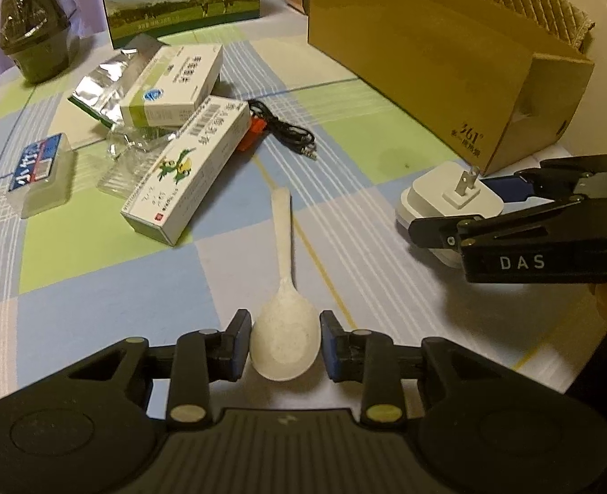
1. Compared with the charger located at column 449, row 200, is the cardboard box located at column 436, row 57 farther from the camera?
Yes.
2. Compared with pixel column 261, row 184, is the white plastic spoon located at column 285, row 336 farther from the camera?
No.
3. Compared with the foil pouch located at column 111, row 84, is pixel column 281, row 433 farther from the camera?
No.
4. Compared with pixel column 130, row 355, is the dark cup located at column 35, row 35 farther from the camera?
Yes.
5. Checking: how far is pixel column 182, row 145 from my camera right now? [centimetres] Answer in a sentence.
Pixel column 182, row 145 sits 23 centimetres from the camera.
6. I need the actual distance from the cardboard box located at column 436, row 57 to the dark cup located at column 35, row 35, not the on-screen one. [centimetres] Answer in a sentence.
The direct distance between the cardboard box located at column 436, row 57 and the dark cup located at column 35, row 35 works out to 54 centimetres.
